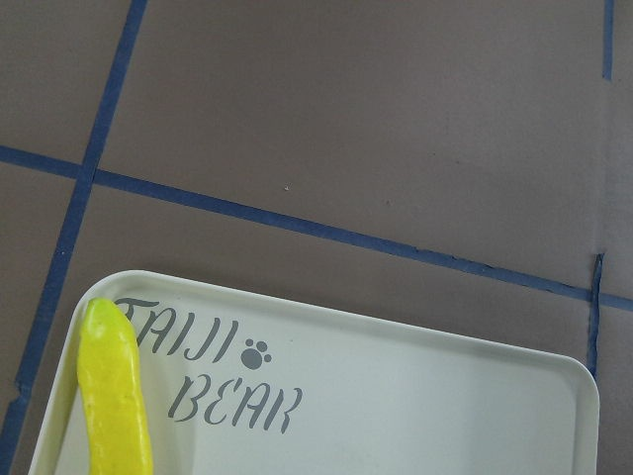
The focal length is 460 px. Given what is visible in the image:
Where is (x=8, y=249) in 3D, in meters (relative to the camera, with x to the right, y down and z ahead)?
(-0.185, 0.006, 0.275)

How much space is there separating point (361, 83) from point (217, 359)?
230 millimetres

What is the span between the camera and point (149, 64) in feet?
1.036

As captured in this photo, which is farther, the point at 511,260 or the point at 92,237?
the point at 511,260

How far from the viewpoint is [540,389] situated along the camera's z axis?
0.354 meters

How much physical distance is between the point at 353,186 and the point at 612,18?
0.330 m

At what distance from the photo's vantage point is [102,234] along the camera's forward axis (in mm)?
290

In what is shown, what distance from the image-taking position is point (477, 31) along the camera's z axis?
396mm

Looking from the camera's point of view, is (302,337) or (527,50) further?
(527,50)

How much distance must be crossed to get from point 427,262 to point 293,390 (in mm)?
136

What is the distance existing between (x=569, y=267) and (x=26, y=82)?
1.391 feet

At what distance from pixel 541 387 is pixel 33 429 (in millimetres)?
349

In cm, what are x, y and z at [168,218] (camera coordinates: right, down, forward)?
(-9.8, -1.4, 30.3)

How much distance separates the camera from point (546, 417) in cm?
35.2

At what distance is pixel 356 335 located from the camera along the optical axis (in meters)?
0.322

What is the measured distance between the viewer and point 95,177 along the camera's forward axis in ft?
0.969

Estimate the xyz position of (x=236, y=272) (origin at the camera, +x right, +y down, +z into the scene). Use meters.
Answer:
(-0.054, 0.022, 0.309)

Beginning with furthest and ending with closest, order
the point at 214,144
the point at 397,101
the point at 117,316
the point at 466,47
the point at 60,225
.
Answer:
the point at 466,47, the point at 397,101, the point at 214,144, the point at 60,225, the point at 117,316

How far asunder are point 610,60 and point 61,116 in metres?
0.472

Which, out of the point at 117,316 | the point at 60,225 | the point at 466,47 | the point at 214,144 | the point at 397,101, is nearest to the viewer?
the point at 117,316

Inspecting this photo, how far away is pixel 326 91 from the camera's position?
34.8 cm

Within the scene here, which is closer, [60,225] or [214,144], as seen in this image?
[60,225]

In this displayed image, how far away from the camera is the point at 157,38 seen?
0.320 m
